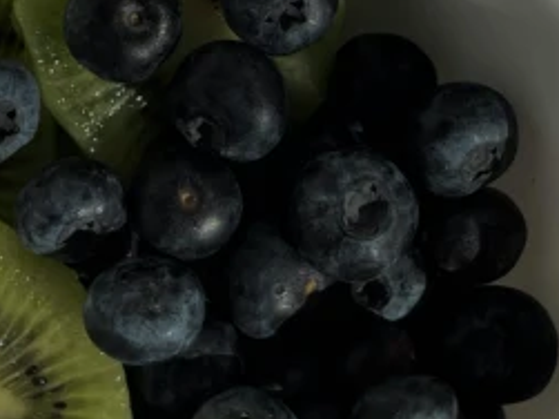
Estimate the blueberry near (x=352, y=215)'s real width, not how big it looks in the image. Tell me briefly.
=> The width of the blueberry near (x=352, y=215) is 1.8 cm.
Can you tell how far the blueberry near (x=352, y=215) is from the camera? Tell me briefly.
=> From where the picture was taken, the blueberry near (x=352, y=215) is about 31.5 cm away.
